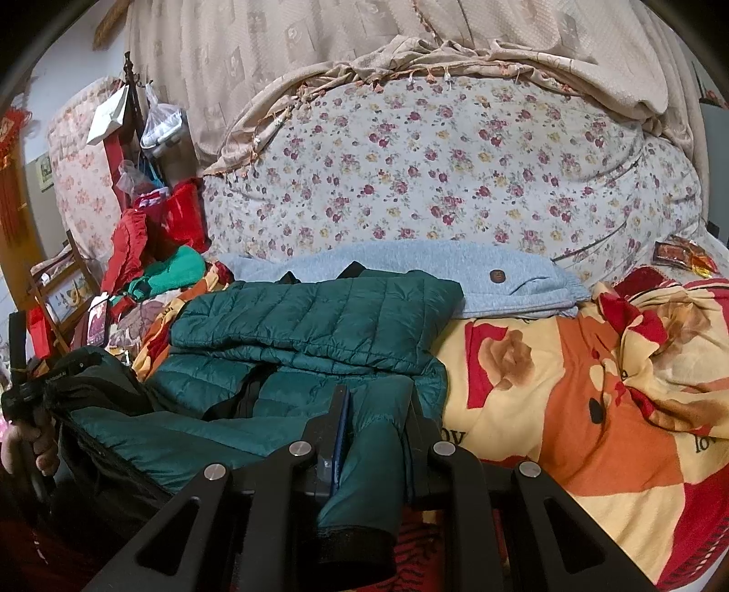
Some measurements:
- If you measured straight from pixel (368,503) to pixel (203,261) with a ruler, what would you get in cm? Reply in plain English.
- 83.5 cm or so.
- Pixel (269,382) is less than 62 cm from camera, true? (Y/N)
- Y
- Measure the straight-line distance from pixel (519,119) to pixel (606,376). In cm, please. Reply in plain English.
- I get 54.9 cm.
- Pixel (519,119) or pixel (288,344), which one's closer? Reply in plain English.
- The closer one is pixel (288,344).
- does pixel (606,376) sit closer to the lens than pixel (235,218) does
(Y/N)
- Y
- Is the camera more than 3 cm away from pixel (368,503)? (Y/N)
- Y
